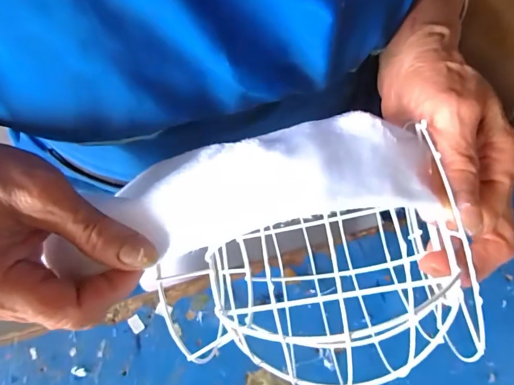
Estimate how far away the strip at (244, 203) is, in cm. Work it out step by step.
Edge pixels: (47, 237), (428, 177)
Physical span ≈ 18.3 cm
Apparent span = sqrt((428 - 47)^2 + (237 - 177)^2) = 386 px
Focal length ≈ 370 px
Distance = focal length * physical span / apparent span = 370 * 18.3 / 386 = 17.5 cm
